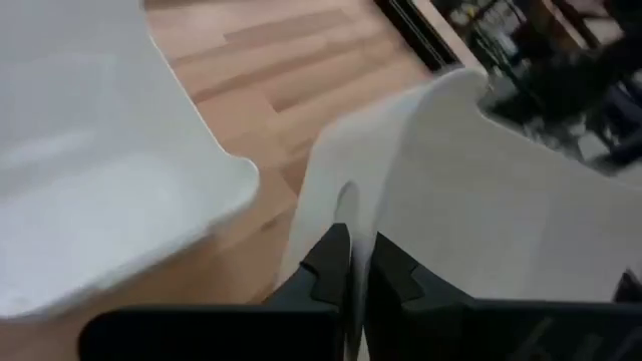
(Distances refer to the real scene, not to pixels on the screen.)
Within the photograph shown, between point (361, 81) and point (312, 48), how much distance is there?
80mm

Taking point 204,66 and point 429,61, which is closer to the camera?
point 204,66

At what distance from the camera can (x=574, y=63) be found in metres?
0.430

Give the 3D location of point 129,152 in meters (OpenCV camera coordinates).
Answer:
(-0.162, -0.026, 0.271)

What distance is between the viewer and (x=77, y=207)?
0.239 m

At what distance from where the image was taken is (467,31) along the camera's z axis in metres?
2.241

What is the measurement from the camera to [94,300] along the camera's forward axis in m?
0.222

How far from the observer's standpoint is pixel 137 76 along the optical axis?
30.0 centimetres

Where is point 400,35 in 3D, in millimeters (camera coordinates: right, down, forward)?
(133, -254, 554)

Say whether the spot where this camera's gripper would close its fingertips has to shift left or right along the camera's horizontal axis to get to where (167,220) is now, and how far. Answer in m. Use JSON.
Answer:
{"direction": "left", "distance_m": 0.138}

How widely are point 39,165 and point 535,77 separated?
584 mm

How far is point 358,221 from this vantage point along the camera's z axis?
0.310ft

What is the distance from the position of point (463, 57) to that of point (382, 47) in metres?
0.204

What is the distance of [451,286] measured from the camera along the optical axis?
6.5 cm

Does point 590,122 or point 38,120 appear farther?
point 590,122

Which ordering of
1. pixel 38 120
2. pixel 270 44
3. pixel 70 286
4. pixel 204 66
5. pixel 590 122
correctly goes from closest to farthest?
pixel 70 286
pixel 38 120
pixel 204 66
pixel 270 44
pixel 590 122

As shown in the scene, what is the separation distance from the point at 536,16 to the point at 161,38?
1389mm

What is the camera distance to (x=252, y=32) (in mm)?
389

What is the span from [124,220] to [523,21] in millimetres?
1504

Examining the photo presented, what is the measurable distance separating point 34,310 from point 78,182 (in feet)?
0.301

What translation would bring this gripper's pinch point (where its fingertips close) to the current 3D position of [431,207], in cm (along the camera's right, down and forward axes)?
(5.0, -0.6, 7.1)

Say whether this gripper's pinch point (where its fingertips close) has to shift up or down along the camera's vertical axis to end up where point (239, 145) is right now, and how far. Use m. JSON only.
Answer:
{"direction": "up", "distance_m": 0.056}

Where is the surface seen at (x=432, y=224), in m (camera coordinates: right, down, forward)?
(0.061, 0.023, 0.182)

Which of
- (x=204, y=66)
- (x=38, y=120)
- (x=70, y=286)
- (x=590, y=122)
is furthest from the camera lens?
(x=590, y=122)

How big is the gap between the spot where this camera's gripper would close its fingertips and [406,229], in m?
0.074

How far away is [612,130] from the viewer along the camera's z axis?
1.428ft

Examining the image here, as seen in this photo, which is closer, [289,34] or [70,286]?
[70,286]
